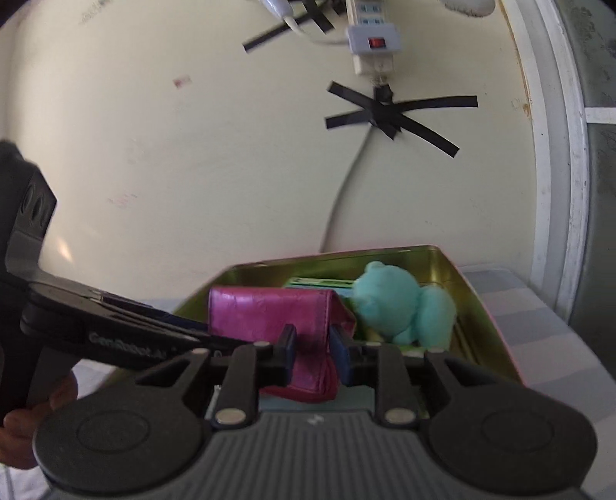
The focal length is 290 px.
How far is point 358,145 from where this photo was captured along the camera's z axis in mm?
369

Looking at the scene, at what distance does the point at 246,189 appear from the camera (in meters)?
0.414

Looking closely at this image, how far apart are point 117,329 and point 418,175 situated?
0.390 meters

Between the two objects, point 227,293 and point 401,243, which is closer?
point 227,293

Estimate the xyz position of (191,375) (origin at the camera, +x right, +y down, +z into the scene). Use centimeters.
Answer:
(-3.5, 3.1, 7.1)

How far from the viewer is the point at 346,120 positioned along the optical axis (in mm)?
357

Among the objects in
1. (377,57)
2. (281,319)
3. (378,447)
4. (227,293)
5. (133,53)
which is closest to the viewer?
(378,447)

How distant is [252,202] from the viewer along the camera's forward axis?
0.420m

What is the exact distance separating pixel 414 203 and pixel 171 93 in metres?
0.425

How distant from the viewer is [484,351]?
19.1cm

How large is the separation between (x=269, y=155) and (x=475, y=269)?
35.3 centimetres

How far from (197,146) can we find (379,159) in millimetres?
277

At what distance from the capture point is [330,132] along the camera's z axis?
0.367 m

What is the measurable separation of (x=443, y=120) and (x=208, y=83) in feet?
1.157

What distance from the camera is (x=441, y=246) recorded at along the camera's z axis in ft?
1.335

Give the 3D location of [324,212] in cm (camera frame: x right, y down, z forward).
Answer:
(1.3, -7.7, 41.2)

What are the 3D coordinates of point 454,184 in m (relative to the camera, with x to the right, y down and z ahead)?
(0.201, -0.117, 0.369)

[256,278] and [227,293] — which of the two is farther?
[256,278]

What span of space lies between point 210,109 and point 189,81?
0.223 ft

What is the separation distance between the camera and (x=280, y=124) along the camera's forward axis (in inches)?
14.60

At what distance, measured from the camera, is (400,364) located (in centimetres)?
8.0

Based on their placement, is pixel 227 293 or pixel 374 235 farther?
pixel 374 235

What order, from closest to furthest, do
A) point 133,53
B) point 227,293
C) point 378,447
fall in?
point 378,447 < point 227,293 < point 133,53
